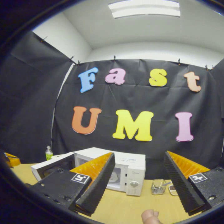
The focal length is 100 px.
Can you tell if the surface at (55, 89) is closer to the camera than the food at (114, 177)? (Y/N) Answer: N
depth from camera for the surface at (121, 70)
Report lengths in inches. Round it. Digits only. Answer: 45
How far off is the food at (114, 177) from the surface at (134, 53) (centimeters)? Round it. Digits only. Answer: 222
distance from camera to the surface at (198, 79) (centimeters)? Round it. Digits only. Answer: 79
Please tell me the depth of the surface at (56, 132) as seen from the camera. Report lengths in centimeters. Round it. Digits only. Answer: 106
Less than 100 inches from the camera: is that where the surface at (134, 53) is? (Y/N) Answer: Y
